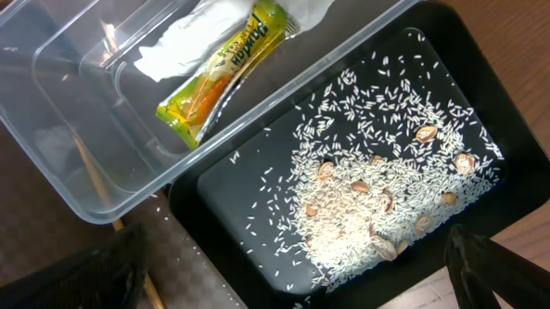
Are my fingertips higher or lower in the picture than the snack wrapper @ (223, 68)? lower
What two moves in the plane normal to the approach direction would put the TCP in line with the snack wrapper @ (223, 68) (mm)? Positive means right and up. (-58, 24)
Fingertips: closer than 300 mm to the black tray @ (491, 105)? yes
